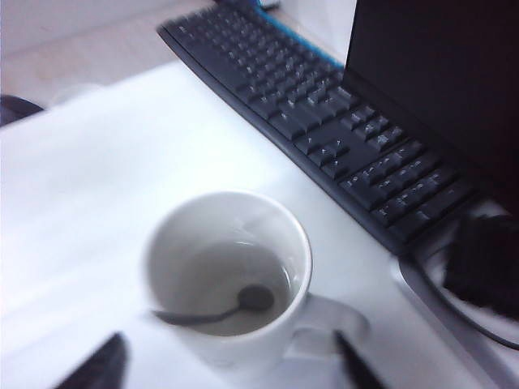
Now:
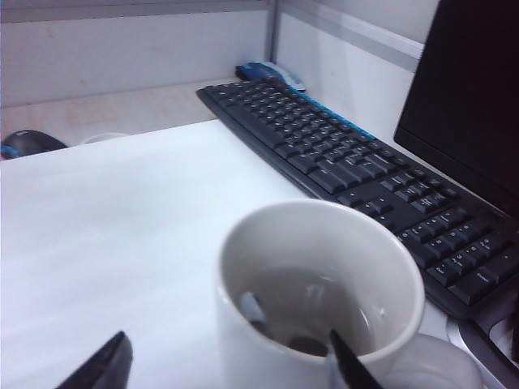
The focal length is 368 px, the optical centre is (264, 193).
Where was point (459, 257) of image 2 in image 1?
[404, 196]
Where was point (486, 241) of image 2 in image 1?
[435, 176]
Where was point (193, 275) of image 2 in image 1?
hidden
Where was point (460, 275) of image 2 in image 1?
[402, 214]
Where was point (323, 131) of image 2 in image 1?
[287, 64]
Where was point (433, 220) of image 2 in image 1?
[386, 158]
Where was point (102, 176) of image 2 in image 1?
[75, 142]
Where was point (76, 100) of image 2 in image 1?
[43, 49]
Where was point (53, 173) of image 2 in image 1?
[29, 144]
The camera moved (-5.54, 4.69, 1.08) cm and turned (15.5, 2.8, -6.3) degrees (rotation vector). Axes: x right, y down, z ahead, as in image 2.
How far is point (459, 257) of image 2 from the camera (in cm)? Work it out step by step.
Match in image 1: (404, 196)
Lens distortion: small
Without the rotation = (404, 196) rotated by (-15.5, -2.8, 6.3) degrees = (383, 312)
Parallax in x = 383 - 459 = -76 px
Pixels from centre = 383 - 264 = 119 px
Depth = (focal length * move right - pixels from centre * move ahead) / parallax = (368 * (-5.54) - 119 * 1.08) / (-76) = (-2038.72 - 128.52) / (-76) = -2167.24 / (-76) = 28.5 cm
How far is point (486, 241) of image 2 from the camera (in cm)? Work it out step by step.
Match in image 1: (435, 176)
Lens distortion: small
Without the rotation = (435, 176) rotated by (-15.5, -2.8, 6.3) degrees = (414, 294)
Parallax in x = 414 - 486 = -72 px
Pixels from centre = 414 - 264 = 150 px
Depth = (focal length * move right - pixels from centre * move ahead) / parallax = (368 * (-5.54) - 150 * 1.08) / (-72) = (-2038.72 - 162) / (-72) = -2200.72 / (-72) = 30.6 cm
